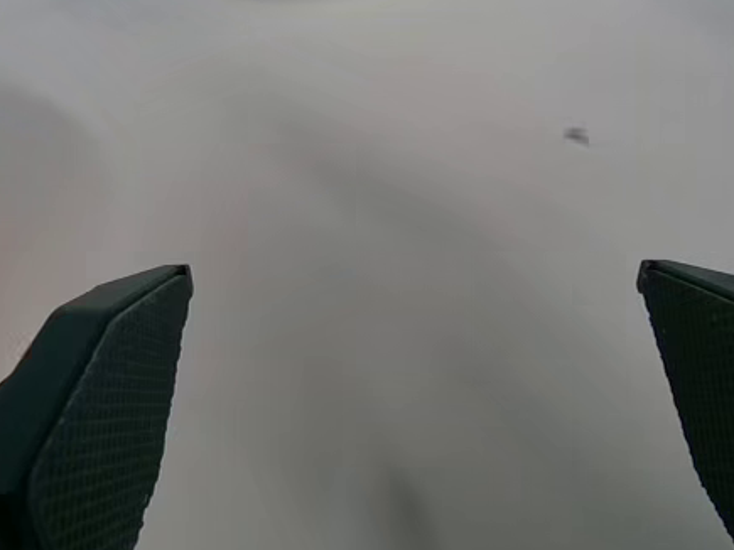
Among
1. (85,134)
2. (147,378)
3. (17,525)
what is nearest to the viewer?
(17,525)

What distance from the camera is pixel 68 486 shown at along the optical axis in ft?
0.207

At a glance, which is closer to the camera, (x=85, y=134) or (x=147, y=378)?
(x=147, y=378)

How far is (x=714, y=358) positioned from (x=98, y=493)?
0.242 feet

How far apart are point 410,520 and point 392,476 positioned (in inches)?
0.43

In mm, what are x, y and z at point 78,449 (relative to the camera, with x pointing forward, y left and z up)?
(65, 28, -17)

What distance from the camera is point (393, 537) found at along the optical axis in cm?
15.5

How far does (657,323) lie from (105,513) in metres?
0.078

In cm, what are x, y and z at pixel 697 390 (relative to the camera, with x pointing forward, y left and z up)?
(8.8, -4.3, -1.5)

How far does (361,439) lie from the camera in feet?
0.550

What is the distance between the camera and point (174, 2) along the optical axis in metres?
0.293

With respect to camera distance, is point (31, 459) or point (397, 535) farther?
point (397, 535)

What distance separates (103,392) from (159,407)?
0.060 ft

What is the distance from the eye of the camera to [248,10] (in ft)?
0.942

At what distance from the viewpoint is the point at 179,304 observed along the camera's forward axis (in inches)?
3.81

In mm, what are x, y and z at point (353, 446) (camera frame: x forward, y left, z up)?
(166, 3, -42)

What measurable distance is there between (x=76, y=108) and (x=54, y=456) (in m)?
0.224

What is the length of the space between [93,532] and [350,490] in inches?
3.90

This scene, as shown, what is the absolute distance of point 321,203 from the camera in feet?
0.721

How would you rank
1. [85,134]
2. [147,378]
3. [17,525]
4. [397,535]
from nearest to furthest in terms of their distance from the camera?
1. [17,525]
2. [147,378]
3. [397,535]
4. [85,134]

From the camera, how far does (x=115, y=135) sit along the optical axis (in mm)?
242

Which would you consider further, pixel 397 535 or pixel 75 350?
pixel 397 535

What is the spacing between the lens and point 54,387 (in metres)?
0.065
